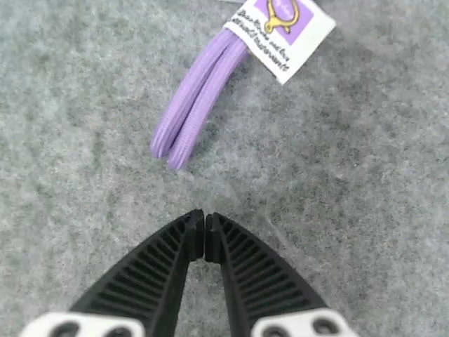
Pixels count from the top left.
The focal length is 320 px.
the purple strap width (real): 1.7 centimetres.
the purple strap maximum length: 6.4 centimetres.
